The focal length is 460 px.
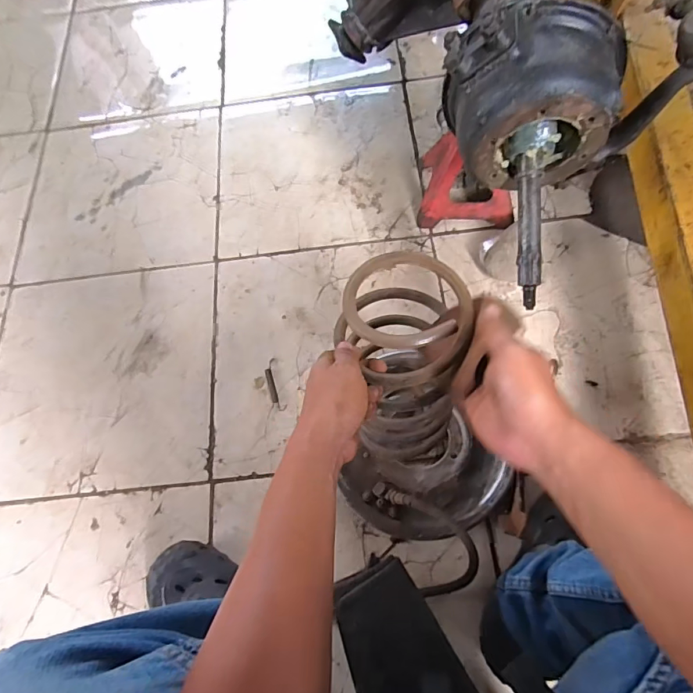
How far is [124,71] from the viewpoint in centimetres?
108.4

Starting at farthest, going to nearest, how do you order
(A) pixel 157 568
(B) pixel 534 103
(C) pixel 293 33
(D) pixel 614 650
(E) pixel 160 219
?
(C) pixel 293 33, (E) pixel 160 219, (A) pixel 157 568, (B) pixel 534 103, (D) pixel 614 650

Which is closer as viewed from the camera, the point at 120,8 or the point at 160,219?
the point at 160,219

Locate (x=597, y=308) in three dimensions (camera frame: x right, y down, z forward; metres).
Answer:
(0.426, -0.065, 0.785)

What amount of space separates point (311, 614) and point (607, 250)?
79.3cm

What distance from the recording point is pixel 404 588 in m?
0.49

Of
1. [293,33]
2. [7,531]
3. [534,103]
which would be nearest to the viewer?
[534,103]

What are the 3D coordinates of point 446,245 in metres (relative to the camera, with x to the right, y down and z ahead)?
(0.183, -0.184, 0.845)

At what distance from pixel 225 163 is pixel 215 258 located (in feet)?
0.74

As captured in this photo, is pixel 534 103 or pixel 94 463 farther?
pixel 94 463

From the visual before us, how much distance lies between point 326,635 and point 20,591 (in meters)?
0.63

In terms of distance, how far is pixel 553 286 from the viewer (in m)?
0.80

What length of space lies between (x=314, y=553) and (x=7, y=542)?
64.7cm

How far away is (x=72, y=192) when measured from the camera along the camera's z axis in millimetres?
959

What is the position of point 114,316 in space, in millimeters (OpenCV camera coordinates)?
(-419, -54, 830)

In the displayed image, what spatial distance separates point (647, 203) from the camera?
2.296 ft

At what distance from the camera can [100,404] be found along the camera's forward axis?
78.0 cm

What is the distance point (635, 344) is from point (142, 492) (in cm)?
82.0

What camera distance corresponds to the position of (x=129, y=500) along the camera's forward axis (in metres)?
0.72

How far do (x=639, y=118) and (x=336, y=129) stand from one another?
0.60 metres

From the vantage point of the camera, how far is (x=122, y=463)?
0.74m

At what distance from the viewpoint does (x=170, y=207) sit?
0.93 m

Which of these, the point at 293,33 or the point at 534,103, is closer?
the point at 534,103
